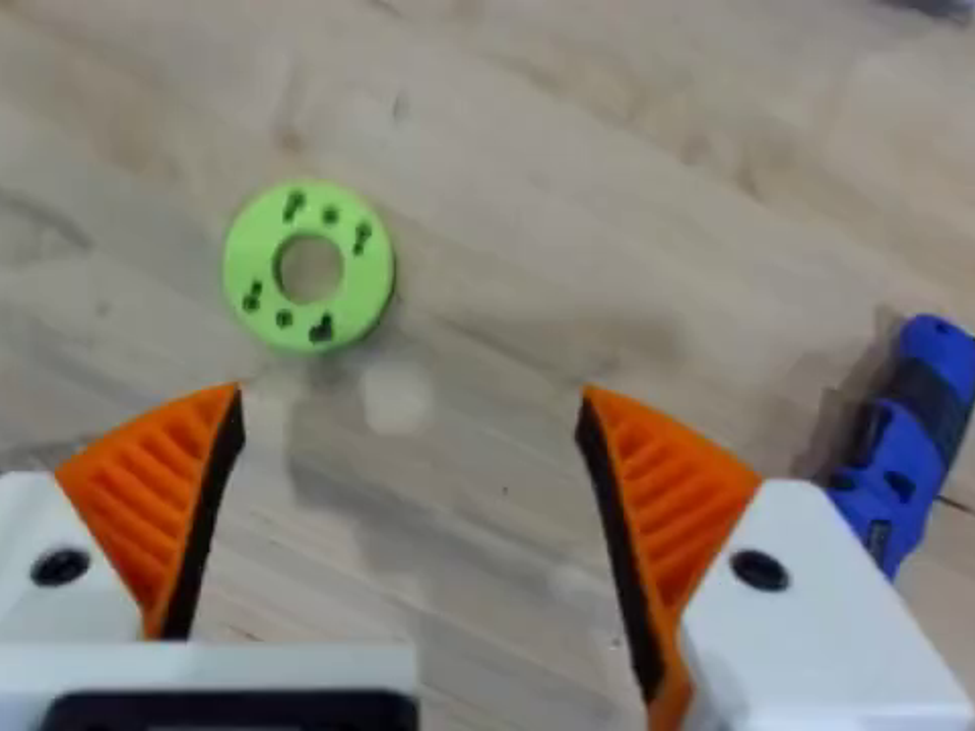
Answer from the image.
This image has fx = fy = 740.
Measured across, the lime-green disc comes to 9 cm.
